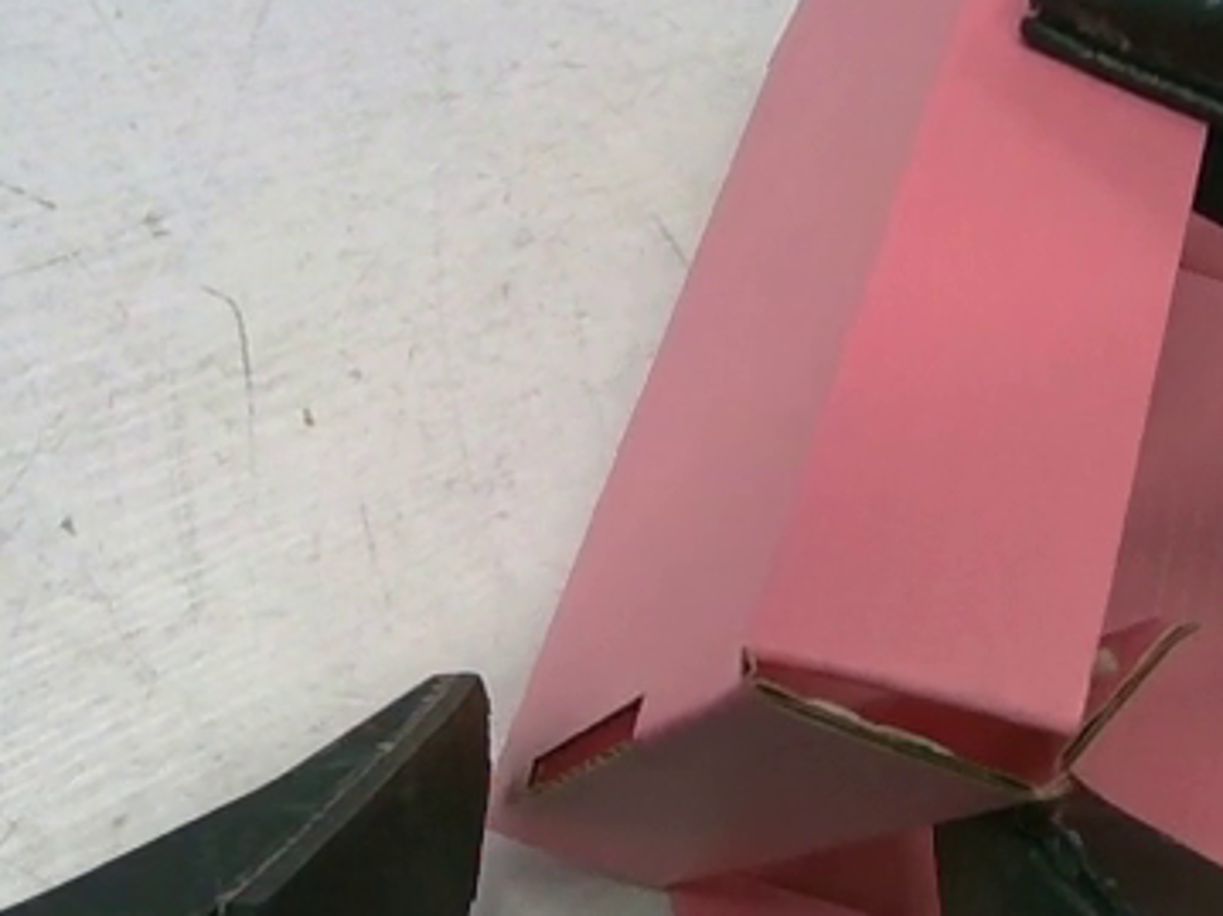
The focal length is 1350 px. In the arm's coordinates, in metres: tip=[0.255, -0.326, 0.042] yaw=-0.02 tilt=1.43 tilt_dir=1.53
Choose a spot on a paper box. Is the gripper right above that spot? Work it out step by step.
Paper box: at (996, 505)
Going straight down, the gripper lands at: (704, 717)
Offset right in the picture ≈ 0.015 m
Offset up in the picture ≈ -0.010 m, after correcting for the viewing angle (in raw pixels, the point is above the landing spot)
Picture right, in the arm's axes = (cos(yaw), sin(yaw)) = (cos(-0.02), sin(-0.02)) = (1.000, -0.020)
Picture up, in the arm's axes = (-sin(yaw), cos(yaw)) = (0.020, 1.000)
Move = offset right · picture right + offset up · picture up = 0.015 · (1.000, -0.020) + (-0.010) · (0.020, 1.000) = (0.015, -0.010) m
Goal = tip + move = (0.255, -0.326) + (0.015, -0.010) = (0.270, -0.336) m
Length of the move = √(0.015² + (-0.010)²) = 0.018 m
Lined up (within 0.02 m)? 0.018 < 0.02, so yes
